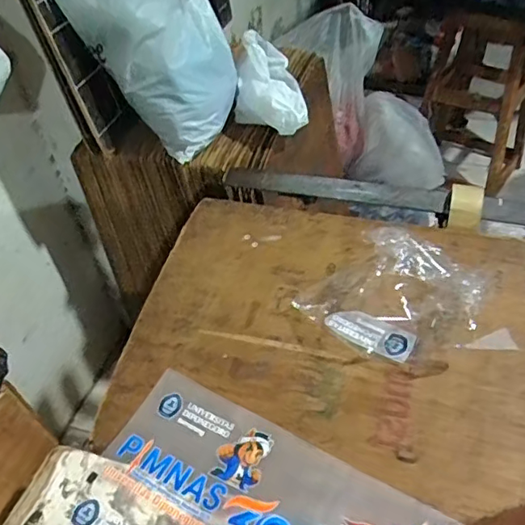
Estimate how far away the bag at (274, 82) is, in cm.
113.0
